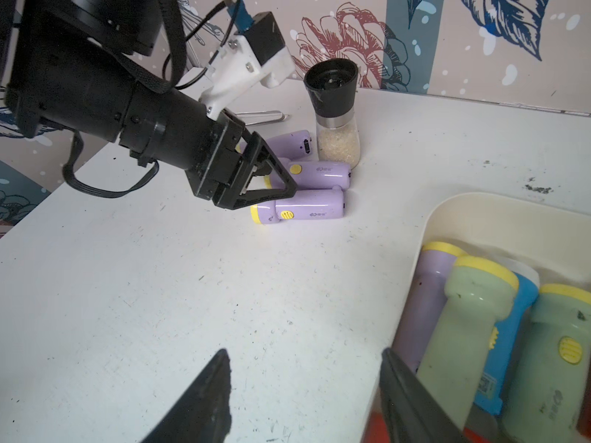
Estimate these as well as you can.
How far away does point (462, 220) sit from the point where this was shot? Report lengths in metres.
0.247 metres
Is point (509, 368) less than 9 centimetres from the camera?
No
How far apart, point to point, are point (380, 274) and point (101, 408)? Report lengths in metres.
0.339 metres
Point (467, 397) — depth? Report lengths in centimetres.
16.3 centimetres
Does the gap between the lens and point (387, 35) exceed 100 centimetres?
No
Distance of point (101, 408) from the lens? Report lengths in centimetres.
28.3 centimetres
